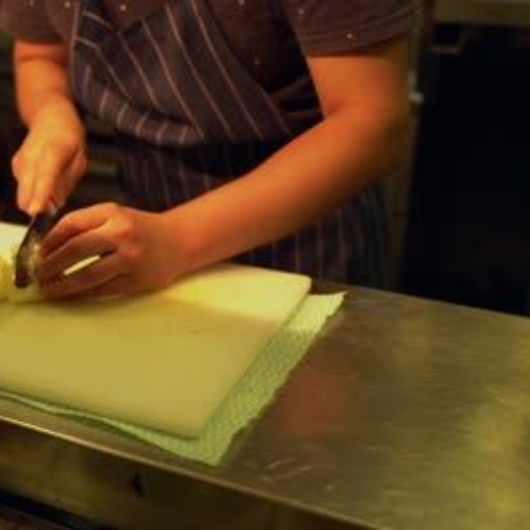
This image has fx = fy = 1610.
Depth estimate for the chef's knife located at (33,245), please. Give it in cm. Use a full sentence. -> From the lens, the chef's knife located at (33,245) is about 174.8 cm away.
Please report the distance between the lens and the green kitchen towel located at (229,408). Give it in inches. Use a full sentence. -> The camera sees the green kitchen towel located at (229,408) at a depth of 60.8 in.
